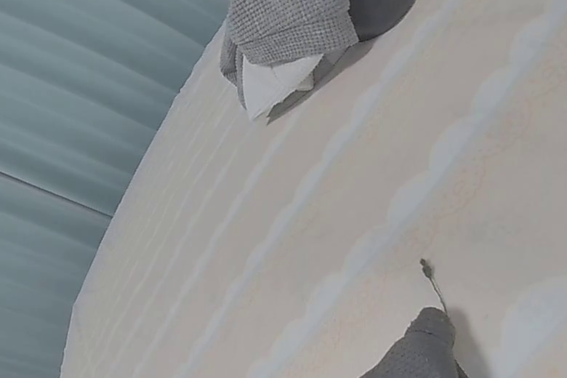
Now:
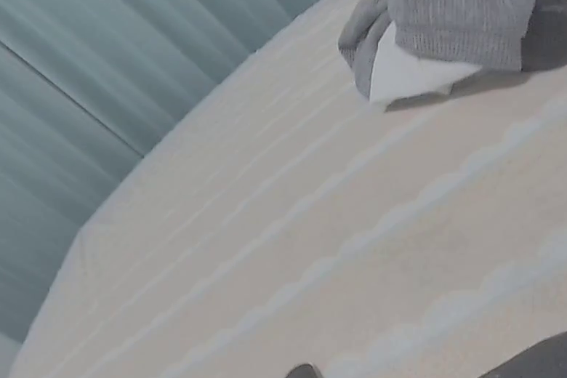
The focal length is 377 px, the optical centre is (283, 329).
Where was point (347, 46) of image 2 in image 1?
[228, 70]
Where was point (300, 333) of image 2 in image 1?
[227, 353]
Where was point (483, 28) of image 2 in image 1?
[305, 19]
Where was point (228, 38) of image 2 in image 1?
[154, 86]
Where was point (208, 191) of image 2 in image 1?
[156, 241]
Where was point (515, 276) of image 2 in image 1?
[370, 246]
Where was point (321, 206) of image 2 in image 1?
[230, 231]
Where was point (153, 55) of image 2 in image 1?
[90, 123]
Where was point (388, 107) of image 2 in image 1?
[269, 117]
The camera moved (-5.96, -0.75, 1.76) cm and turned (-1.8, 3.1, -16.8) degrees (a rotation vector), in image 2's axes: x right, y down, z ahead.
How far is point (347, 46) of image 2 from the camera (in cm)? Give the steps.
Same point in image 1: (228, 70)
Lens distortion: too large to triangulate
Depth by eye: about 33.0 cm
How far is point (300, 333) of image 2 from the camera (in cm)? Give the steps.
Same point in image 1: (227, 353)
Lens distortion: small
Without the rotation = (227, 353) rotated by (1.8, -3.1, 16.8) degrees = (203, 321)
Shift in x = 203 - 300 = -97 px
Pixels from centre = 203 - 283 = -80 px
Depth = (focal length * move right - pixels from centre * move ahead) / shift = (377 * (-5.96) - (-80) * 1.76) / (-97) = (-2246.92 - (-140.8)) / (-97) = -2106.12 / (-97) = 21.7 cm
